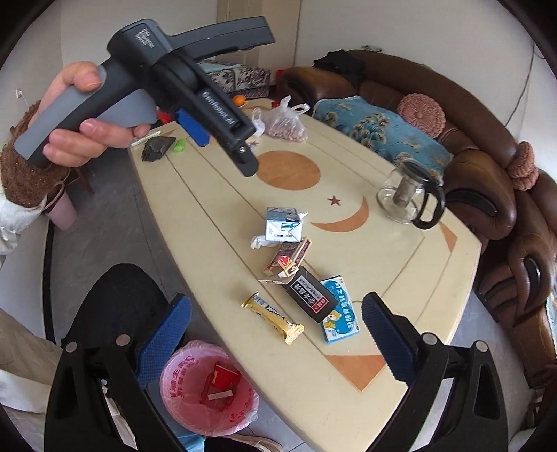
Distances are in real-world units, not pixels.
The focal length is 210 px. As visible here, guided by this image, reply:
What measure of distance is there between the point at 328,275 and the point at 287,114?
58.5 cm

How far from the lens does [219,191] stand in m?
0.534

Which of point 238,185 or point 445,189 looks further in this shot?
point 445,189

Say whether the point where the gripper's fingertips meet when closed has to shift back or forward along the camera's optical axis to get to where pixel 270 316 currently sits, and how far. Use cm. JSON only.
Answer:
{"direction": "forward", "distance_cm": 19.7}

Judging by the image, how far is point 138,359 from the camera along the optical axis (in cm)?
6.1

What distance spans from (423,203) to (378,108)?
44.46 inches

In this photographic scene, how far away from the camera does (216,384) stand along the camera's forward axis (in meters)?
0.580

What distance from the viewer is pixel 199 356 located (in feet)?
1.672

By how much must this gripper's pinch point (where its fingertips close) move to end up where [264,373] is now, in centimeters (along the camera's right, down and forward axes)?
(-2.0, 18.5, 16.2)

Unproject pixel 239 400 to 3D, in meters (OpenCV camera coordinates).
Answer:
(-0.120, 0.542, 0.542)

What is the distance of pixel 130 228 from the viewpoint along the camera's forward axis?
3.333 ft

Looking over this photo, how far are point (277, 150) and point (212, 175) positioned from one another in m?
0.240

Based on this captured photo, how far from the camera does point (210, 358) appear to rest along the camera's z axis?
56.3 centimetres

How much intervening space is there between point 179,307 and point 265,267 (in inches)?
12.45

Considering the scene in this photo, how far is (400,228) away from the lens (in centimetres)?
50.1

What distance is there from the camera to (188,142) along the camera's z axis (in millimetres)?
692

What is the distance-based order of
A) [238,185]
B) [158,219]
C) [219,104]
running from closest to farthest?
1. [219,104]
2. [158,219]
3. [238,185]

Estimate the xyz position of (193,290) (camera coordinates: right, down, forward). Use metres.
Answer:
(-0.155, 0.103, 0.371)

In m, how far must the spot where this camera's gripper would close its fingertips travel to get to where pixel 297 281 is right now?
0.237

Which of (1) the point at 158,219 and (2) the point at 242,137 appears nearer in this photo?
(2) the point at 242,137

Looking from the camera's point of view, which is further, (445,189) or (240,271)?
(445,189)

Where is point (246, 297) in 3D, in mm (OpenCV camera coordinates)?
(-53, 112, 372)

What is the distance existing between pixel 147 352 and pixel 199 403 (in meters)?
0.681

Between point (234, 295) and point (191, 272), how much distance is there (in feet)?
0.328

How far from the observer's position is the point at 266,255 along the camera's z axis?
16.85 inches

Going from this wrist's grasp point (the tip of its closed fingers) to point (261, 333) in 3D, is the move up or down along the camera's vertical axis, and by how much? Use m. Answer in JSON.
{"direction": "down", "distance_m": 0.129}

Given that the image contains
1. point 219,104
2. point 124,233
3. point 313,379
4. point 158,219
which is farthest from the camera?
point 124,233
